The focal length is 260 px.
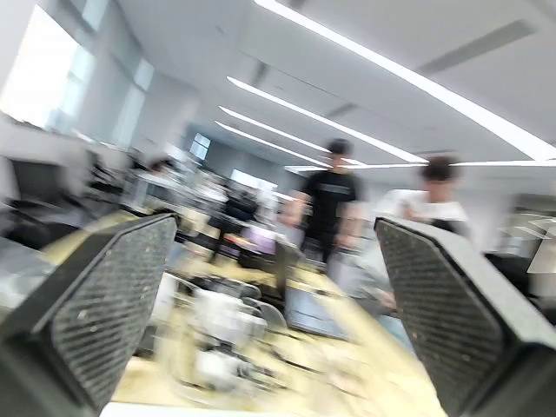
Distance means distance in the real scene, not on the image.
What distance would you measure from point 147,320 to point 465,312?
0.267 feet

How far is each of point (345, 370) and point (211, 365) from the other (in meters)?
0.382

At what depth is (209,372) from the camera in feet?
1.637

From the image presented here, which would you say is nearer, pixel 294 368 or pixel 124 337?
pixel 124 337

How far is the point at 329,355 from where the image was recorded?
2.451 feet

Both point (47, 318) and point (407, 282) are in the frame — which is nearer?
point (47, 318)

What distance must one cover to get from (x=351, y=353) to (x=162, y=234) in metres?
0.869

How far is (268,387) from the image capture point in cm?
54.8

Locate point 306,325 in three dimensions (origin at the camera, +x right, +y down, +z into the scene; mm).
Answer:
(97, 359, 874)

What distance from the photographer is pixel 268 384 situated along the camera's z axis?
554mm

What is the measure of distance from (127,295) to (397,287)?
0.077m

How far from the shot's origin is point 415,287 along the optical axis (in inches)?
2.81

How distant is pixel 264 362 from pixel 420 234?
65.1cm

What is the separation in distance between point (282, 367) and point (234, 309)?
0.187 m

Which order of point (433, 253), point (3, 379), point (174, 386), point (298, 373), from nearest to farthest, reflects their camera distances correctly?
point (3, 379), point (433, 253), point (174, 386), point (298, 373)

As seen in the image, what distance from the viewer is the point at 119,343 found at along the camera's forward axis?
0.212 feet

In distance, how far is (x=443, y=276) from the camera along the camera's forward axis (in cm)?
6.1

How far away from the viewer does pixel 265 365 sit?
24.29 inches

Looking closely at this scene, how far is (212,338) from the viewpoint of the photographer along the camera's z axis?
551 mm

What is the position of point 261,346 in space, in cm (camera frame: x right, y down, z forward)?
(-4.0, 33.4, 68.2)

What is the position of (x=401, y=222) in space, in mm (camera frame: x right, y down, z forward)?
(39, 2, 81)

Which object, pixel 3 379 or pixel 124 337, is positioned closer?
pixel 3 379

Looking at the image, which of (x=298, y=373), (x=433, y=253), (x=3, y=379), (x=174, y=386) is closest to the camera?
(x=3, y=379)
